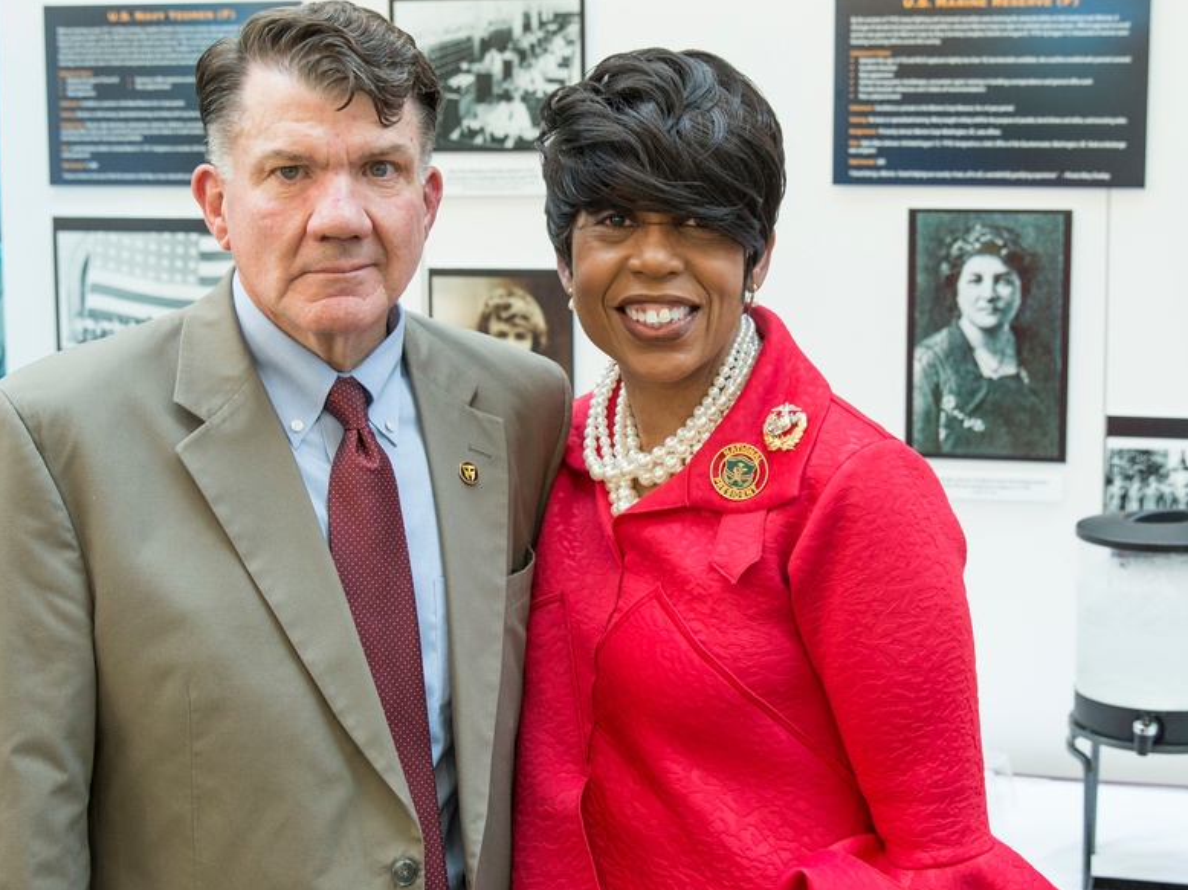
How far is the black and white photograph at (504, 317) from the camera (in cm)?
396.1
